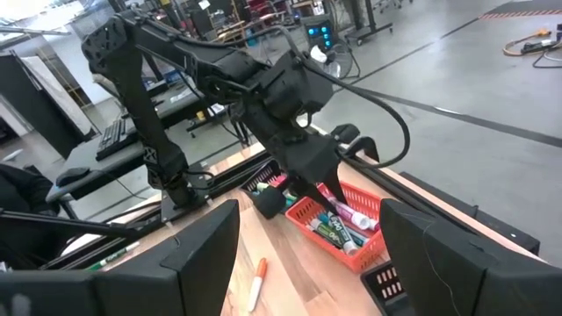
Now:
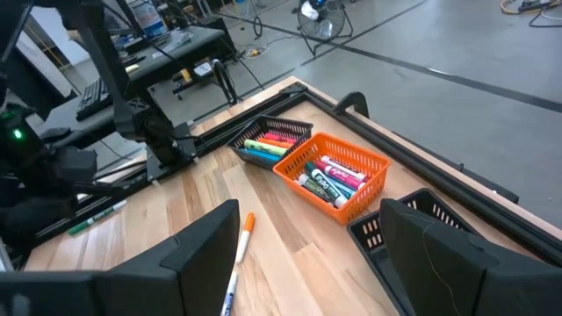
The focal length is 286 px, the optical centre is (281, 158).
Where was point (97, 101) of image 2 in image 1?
[117, 142]
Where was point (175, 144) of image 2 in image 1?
[189, 185]
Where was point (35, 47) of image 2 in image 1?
[61, 89]
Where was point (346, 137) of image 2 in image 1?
[356, 181]
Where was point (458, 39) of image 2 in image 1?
[464, 79]
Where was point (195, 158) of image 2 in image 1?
[208, 200]
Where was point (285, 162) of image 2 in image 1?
[297, 207]
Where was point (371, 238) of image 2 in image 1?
[385, 288]
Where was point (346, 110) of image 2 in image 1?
[356, 154]
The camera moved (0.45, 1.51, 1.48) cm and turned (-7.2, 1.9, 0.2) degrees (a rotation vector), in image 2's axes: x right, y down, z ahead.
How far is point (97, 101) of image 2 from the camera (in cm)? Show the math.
Match in image 1: (117, 142)
Lens distortion: small
Without the rotation = (117, 142) rotated by (7.2, -1.9, -0.2) degrees = (101, 105)
Shift in x = 101 - 97 = 4 px, too small to triangulate
Depth ≈ 103.6 cm
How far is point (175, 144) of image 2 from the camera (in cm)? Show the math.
Match in image 1: (189, 185)
Lens distortion: small
Without the rotation = (189, 185) rotated by (7.2, -1.9, -0.2) degrees = (179, 149)
Shift in y = 149 - 144 = 5 px, too small to triangulate
Depth ≈ 67.3 cm
